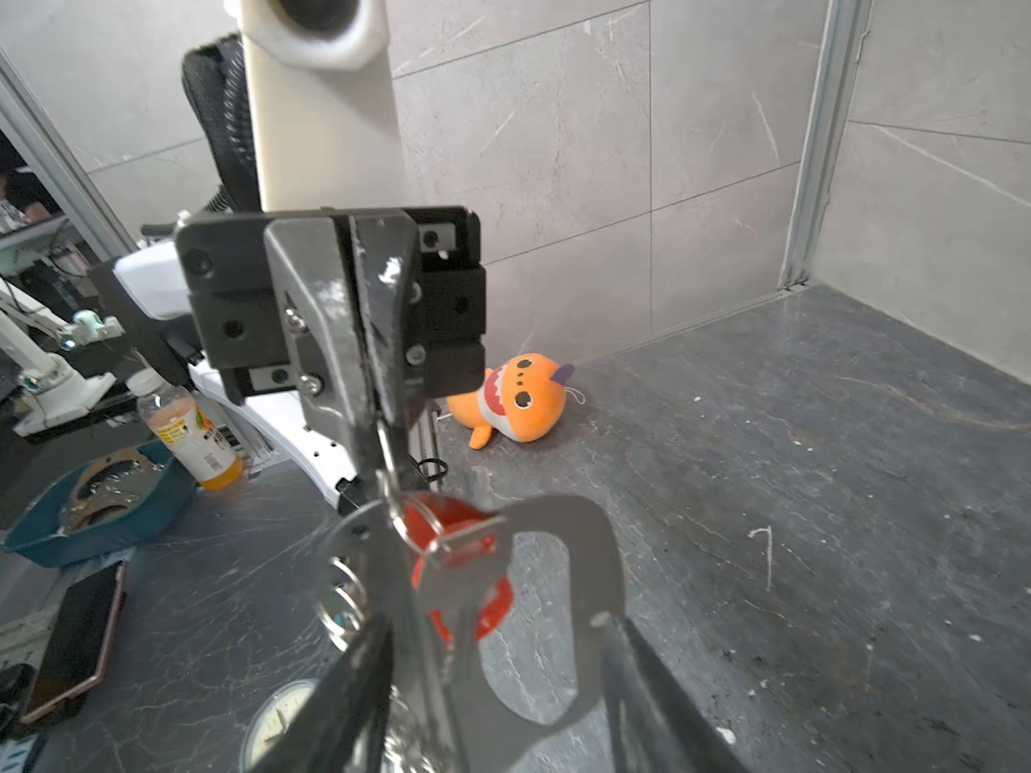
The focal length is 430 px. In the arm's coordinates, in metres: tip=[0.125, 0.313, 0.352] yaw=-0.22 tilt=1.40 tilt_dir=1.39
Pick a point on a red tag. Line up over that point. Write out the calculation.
Red tag: at (495, 612)
Spot straight below the gripper: below the image
Offset right in the image: about 0.000 m
Offset up in the image: about 0.006 m
Image right, in the arm's axes = (cos(yaw), sin(yaw)) = (cos(-0.22), sin(-0.22)) = (0.976, -0.218)
Image up, in the arm's axes = (-sin(yaw), cos(yaw)) = (0.218, 0.976)
Move = offset right * image right + offset up * image up = 0.000 * (0.976, -0.218) + 0.006 * (0.218, 0.976) = (0.001, 0.006) m
Goal = tip + move = (0.125, 0.313) + (0.001, 0.006) = (0.126, 0.319) m
Length of the move = sqrt(0.001^2 + 0.006^2) = 0.006 m
Lined up already (within 0.02 m)? 0.006 < 0.02, so yes
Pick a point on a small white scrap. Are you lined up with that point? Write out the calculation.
Small white scrap: at (768, 556)
Spot straight below the gripper: below the image
Offset right in the image: about 0.215 m
Offset up in the image: about 0.205 m
Image right, in the arm's axes = (cos(yaw), sin(yaw)) = (cos(-0.22), sin(-0.22)) = (0.976, -0.218)
Image up, in the arm's axes = (-sin(yaw), cos(yaw)) = (0.218, 0.976)
Move = offset right * image right + offset up * image up = 0.215 * (0.976, -0.218) + 0.205 * (0.218, 0.976) = (0.255, 0.153) m
Goal = tip + move = (0.125, 0.313) + (0.255, 0.153) = (0.380, 0.466) m
Length of the move = sqrt(0.255^2 + 0.153^2) = 0.297 m
Lined up (within 0.02 m)? 0.297 >= 0.02, so no
